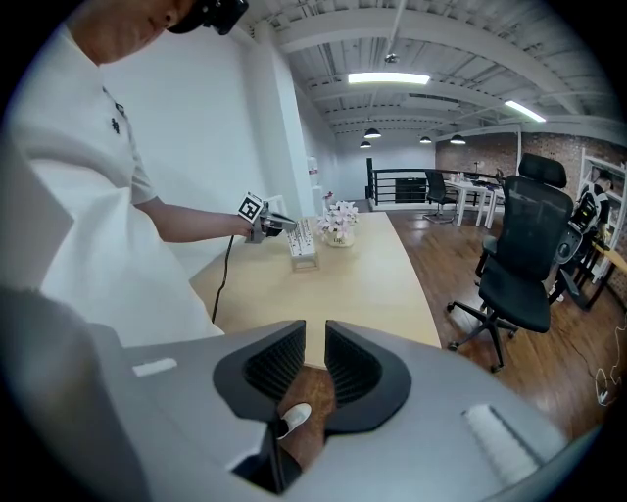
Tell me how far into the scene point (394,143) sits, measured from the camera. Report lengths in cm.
approx. 422.8 centimetres
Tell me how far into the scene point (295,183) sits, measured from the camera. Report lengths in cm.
approx. 136.4 centimetres
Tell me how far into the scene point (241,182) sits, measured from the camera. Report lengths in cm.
approx. 100.3 centimetres
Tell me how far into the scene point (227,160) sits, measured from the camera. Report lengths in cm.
approx. 85.8 centimetres
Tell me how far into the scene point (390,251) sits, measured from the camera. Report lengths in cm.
approx. 58.7 centimetres
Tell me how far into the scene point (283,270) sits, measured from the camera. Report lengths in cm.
approx. 58.7 centimetres
